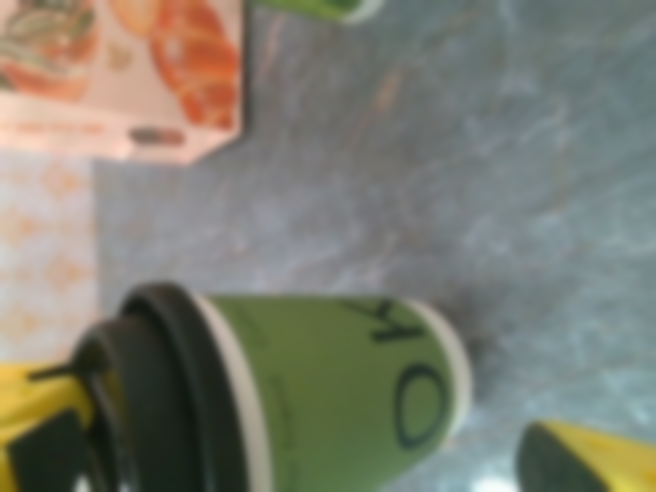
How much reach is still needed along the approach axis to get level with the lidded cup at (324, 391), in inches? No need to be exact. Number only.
1

